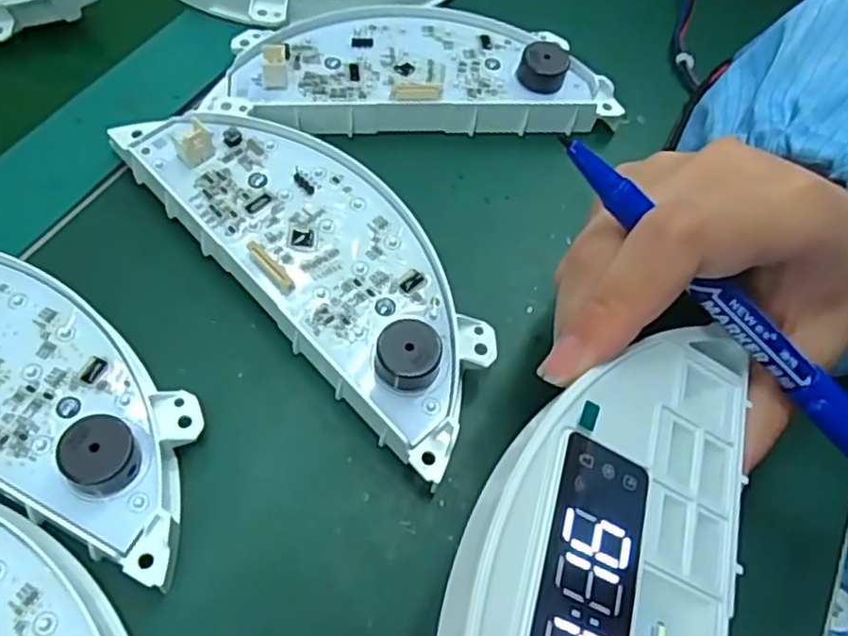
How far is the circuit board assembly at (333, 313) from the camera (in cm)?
25.5
